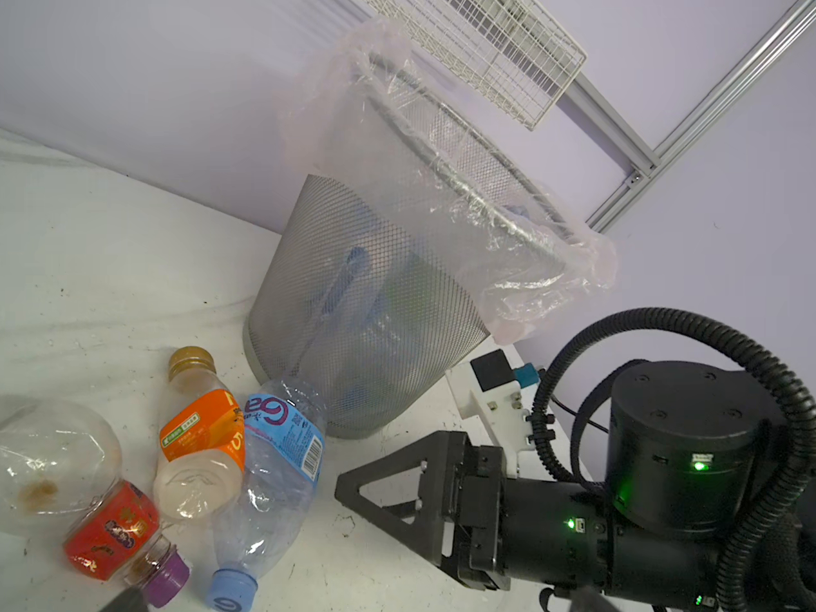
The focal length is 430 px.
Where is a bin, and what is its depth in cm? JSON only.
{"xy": [324, 288], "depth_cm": 38.1}
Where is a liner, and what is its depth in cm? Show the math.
Pixel: (525, 281)
Endpoints: (317, 65), (555, 309)
Size in pixels = √((555 - 317)² + (309 - 65)²) = 341 px
Actual size ≈ 25.4 cm
Distance = focal length × actual size / size in pixels = 430 × 25.4 / 341 = 32.0 cm
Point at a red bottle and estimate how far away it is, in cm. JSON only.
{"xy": [112, 536], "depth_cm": 25.9}
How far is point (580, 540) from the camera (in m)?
0.234
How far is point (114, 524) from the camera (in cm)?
26.1
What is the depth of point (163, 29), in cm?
48.9
